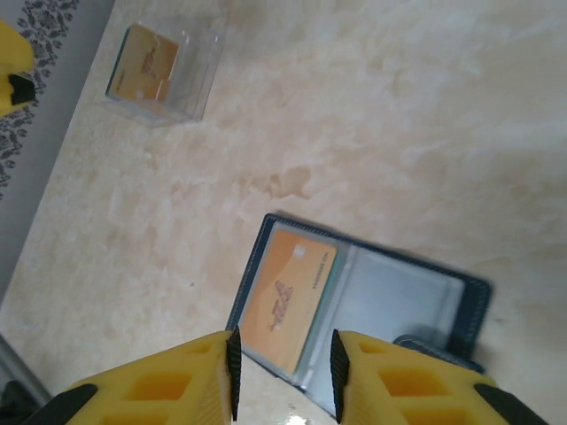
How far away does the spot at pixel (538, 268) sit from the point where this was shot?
about 6.7 inches

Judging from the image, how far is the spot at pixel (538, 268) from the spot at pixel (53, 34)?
about 31.6 inches

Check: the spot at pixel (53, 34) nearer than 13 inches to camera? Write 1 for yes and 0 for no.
0

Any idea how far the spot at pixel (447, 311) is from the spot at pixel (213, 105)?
about 11.7 inches

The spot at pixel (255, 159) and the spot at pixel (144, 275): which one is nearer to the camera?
the spot at pixel (255, 159)

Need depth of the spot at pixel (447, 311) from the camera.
about 7.1 inches

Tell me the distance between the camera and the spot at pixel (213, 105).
about 14.5 inches

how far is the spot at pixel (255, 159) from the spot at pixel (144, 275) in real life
about 6.6 inches

